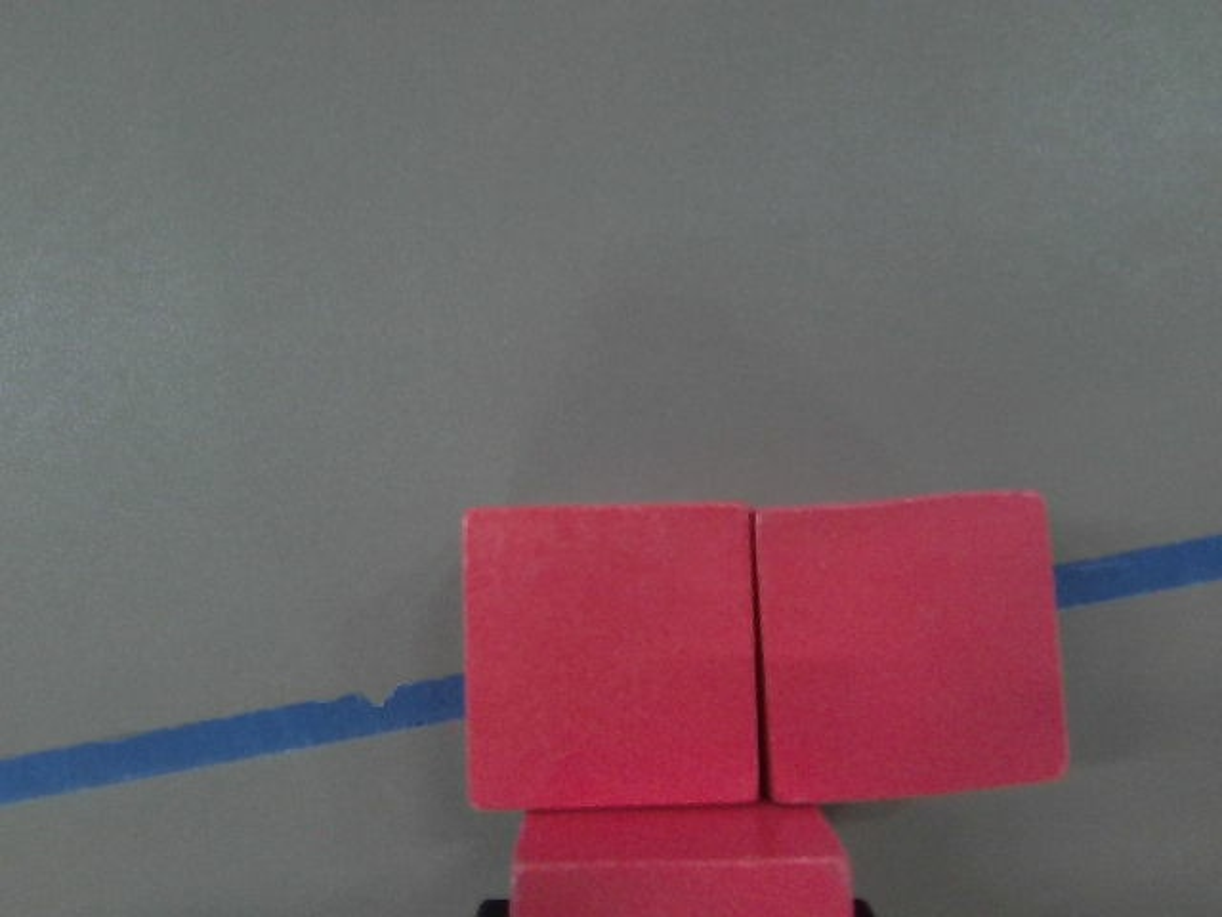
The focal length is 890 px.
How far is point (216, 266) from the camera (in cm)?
20.1
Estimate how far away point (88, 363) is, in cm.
19.9
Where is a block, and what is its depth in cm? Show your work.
Location: (909, 610)
Opposite edges: (895, 501), (919, 795)
Apparent span = sqrt((919 - 895)^2 + (795 - 501)^2) = 295 px
Actual span ≈ 4.9 cm
Depth = focal length * actual span / apparent span = 890 * 4.9 / 295 = 14.8 cm
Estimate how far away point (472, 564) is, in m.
0.151
